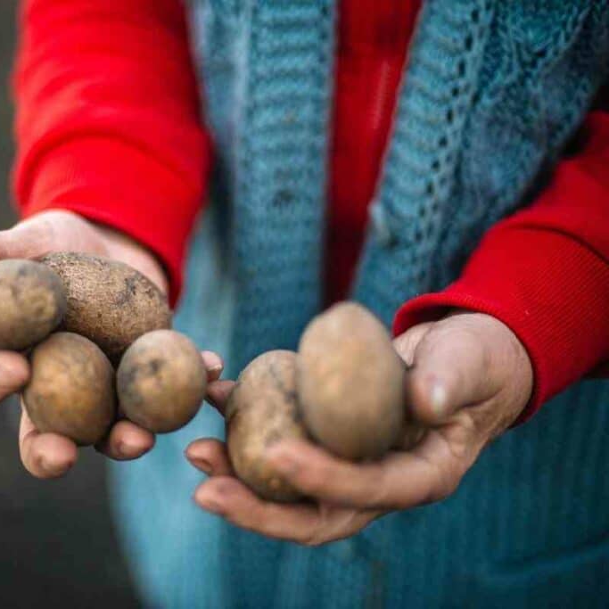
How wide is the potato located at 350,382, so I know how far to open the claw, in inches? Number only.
2.0
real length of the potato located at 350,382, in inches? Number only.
3.0
